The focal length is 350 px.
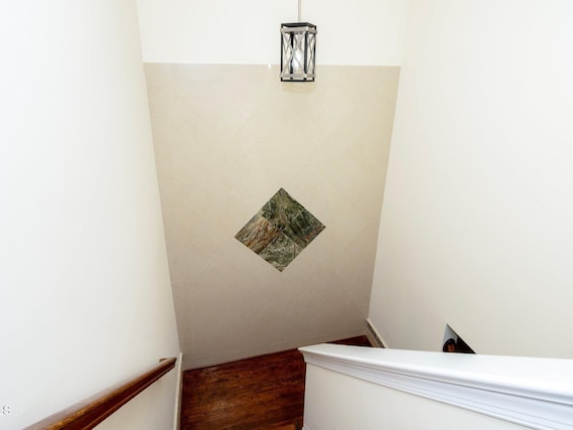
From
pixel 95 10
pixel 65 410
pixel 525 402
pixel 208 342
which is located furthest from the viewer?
pixel 208 342

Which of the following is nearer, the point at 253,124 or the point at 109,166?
the point at 109,166

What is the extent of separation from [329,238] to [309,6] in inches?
63.9

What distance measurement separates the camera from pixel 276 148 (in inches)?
95.1

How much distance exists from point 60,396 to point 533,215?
1730 millimetres

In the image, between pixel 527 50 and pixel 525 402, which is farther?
pixel 527 50

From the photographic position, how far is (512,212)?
1542mm

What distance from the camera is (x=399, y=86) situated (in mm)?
2398

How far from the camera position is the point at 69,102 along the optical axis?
981 mm

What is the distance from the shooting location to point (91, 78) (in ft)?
3.80

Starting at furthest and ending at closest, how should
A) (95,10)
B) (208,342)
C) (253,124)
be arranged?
(208,342) → (253,124) → (95,10)

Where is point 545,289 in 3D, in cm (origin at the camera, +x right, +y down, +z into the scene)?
(108, 31, 141)

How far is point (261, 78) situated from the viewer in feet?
7.25

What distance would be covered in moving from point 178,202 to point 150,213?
41 centimetres

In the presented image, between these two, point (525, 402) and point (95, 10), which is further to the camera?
point (95, 10)

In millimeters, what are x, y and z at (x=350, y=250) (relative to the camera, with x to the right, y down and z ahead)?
(543, 296, 2897)

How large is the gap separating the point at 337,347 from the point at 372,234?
52.0 inches

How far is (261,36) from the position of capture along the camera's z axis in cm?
212

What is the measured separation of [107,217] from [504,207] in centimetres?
168

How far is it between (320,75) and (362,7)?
478mm

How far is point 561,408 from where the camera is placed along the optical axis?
1.66 feet

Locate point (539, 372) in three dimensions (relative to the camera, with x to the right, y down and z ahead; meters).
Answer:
(0.46, 0.28, 0.61)

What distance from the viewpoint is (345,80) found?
233 centimetres
